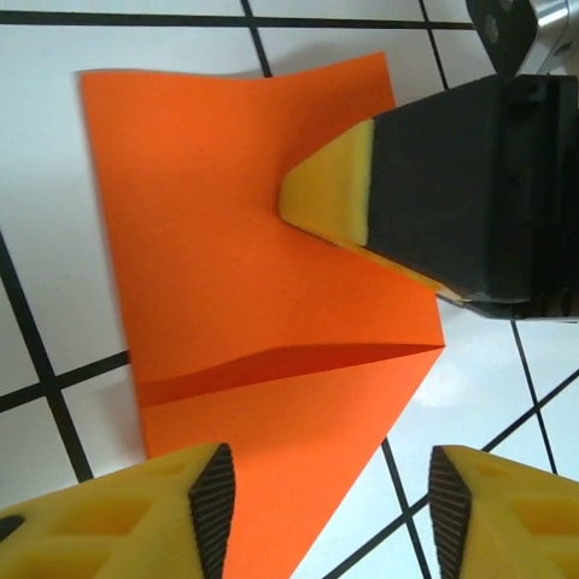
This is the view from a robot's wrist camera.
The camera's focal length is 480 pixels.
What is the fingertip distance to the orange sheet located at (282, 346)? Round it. 0.08 m.
